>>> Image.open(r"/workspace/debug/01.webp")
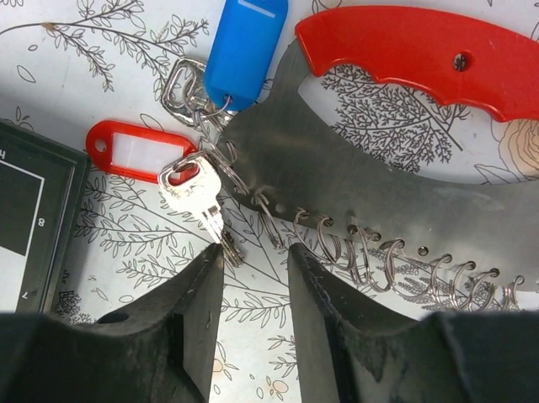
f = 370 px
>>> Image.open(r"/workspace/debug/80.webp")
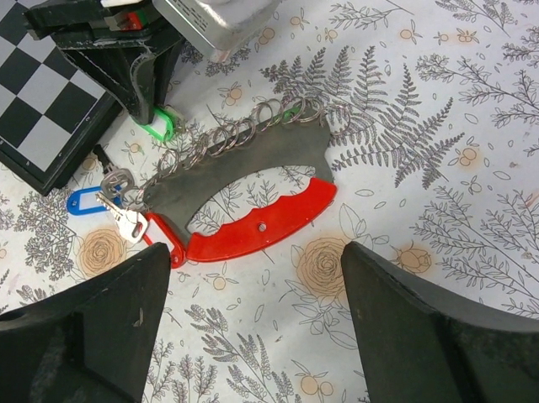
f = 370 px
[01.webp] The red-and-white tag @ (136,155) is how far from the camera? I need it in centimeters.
roughly 15 cm
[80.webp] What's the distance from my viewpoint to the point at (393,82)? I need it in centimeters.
roughly 28 cm
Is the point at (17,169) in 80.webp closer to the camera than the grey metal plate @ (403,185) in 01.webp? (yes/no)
no
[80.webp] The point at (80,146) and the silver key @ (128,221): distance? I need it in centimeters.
roughly 7 cm
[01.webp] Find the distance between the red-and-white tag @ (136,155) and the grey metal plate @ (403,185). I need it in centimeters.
roughly 11 cm
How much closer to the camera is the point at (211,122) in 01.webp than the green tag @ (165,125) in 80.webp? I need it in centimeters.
14 cm
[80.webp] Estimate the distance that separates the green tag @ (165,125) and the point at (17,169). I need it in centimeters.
roughly 12 cm
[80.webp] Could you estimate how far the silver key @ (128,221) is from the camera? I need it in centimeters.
roughly 28 cm
